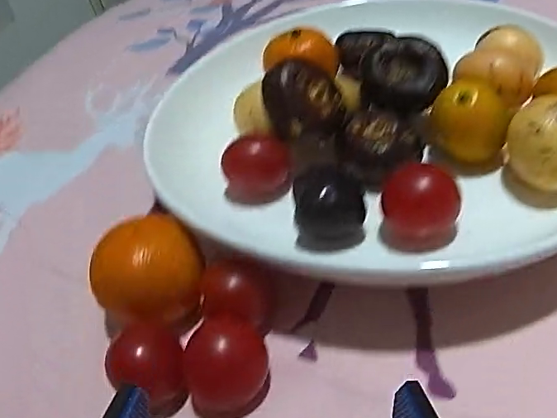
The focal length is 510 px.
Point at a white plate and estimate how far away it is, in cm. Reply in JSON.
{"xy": [501, 231], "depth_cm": 19.0}
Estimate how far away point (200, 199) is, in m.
0.230
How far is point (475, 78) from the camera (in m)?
0.218
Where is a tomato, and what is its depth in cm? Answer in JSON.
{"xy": [226, 362], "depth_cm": 16.2}
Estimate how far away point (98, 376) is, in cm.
19.8
